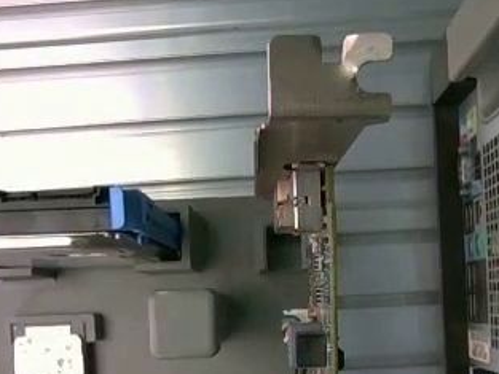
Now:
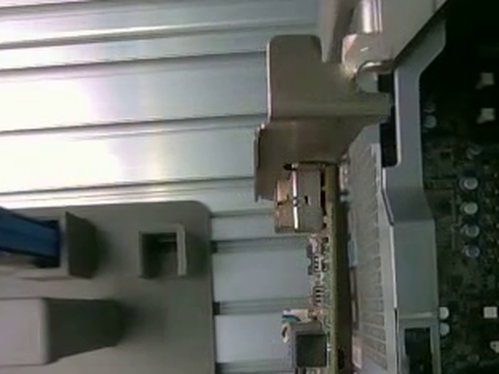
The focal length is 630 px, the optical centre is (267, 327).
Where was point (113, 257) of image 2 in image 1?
[225, 251]
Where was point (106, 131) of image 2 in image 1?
[215, 123]
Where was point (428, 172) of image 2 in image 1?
out of view
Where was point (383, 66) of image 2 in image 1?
out of view
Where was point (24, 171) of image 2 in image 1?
[132, 163]
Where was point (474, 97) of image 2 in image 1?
out of view
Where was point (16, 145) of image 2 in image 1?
[124, 138]
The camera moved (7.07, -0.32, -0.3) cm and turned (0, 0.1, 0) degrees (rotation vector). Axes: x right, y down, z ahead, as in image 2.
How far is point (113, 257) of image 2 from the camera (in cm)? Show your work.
Match in image 1: (225, 251)
Lens distortion: small
With the camera's turn undone = (225, 251) rotated by (0, -0.1, 0) degrees = (224, 251)
Parallax in x = 224 - 113 = 111 px
Pixels from centre = 224 - 267 = -43 px
Depth = (focal length * move right - pixels from centre * move ahead) / parallax = (630 * 7.07 - (-43) * (-0.3)) / 111 = (4454.1 - 12.9) / 111 = 4441.2 / 111 = 40.0 cm
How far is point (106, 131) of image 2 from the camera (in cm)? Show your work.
Match in image 1: (215, 123)
Lens distortion: small
With the camera's turn undone = (215, 123) rotated by (0, -0.1, 0) degrees = (214, 123)
Parallax in x = 214 - 106 = 108 px
Pixels from centre = 214 - 267 = -53 px
Depth = (focal length * move right - pixels from centre * move ahead) / parallax = (630 * 7.07 - (-53) * (-0.3)) / 108 = (4454.1 - 15.9) / 108 = 4438.2 / 108 = 41.1 cm
